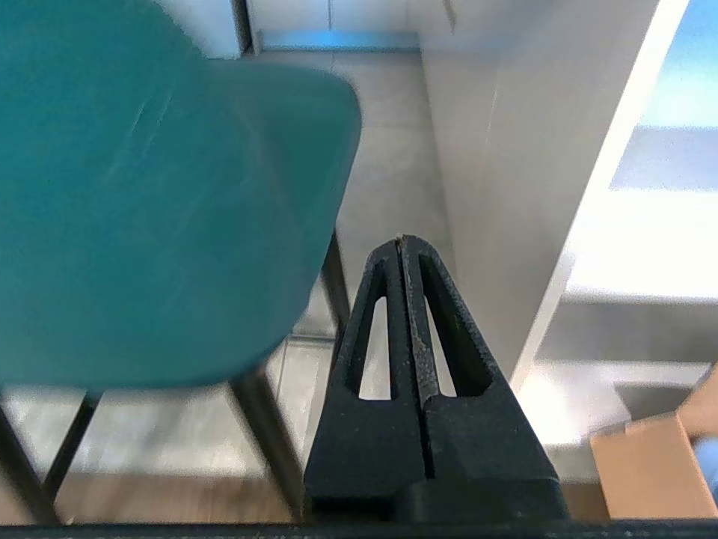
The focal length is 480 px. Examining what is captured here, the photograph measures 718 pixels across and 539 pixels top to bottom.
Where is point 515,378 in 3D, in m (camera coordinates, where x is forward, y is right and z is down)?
(0.625, 0.206, 0.141)

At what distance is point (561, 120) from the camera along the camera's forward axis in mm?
470

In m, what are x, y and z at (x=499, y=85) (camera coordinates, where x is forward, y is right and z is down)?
(0.719, 0.213, -0.276)

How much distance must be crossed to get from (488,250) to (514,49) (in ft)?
0.981

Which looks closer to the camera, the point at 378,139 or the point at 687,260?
the point at 687,260

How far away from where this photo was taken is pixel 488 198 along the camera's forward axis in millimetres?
790

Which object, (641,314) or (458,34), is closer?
(641,314)

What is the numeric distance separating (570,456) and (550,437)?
0.146m

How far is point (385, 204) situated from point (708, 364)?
853 millimetres

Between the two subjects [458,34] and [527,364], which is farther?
[458,34]

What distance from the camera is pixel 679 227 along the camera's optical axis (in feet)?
1.850

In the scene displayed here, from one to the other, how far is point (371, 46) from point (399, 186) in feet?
3.347

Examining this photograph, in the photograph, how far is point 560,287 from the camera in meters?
0.506

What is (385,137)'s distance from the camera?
1663 mm

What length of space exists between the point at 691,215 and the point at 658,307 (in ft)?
1.427

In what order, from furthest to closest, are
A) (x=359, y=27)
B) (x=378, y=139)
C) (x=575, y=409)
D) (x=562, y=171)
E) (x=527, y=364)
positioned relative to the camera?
(x=359, y=27), (x=378, y=139), (x=575, y=409), (x=527, y=364), (x=562, y=171)

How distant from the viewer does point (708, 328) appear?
2.960 feet

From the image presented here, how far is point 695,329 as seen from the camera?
900 millimetres

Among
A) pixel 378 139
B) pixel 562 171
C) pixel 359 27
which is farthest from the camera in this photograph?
pixel 359 27

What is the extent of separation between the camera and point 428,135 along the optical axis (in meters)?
1.663

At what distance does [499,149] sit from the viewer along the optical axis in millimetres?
715

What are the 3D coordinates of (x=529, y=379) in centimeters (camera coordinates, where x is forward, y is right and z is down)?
(82.7, 29.7, 19.0)

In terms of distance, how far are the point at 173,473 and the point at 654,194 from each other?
0.872 meters
